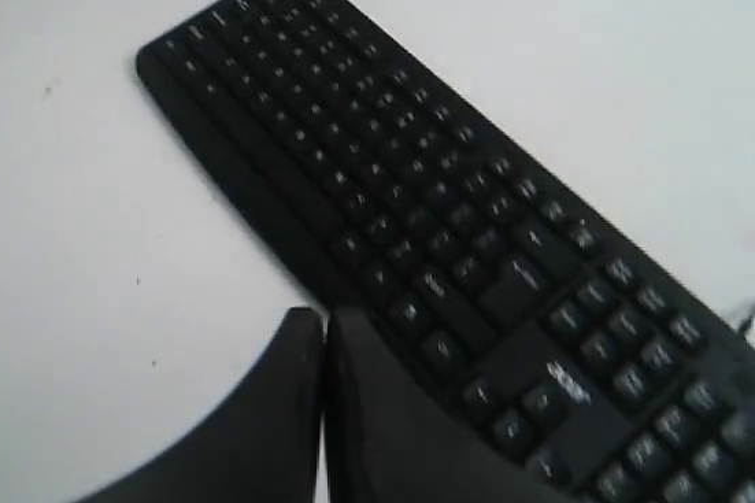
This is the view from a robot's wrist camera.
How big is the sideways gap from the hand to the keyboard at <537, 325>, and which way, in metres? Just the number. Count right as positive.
0.110
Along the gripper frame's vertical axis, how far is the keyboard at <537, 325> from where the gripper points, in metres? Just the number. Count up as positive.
-0.100
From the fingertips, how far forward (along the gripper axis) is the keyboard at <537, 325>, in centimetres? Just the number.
19.0
